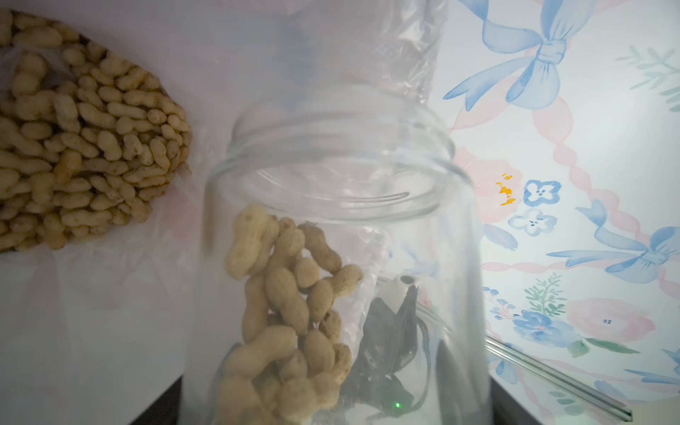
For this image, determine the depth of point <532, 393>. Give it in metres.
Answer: It's roughly 0.74 metres from the lens.
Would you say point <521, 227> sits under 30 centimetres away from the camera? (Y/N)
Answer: N.
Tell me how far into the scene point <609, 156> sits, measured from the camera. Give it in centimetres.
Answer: Approximately 36 centimetres.
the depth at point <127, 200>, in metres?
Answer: I'd estimate 0.21 metres.
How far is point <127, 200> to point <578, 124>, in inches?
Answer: It comes to 23 inches.
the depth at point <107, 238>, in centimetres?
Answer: 22 centimetres from the camera.
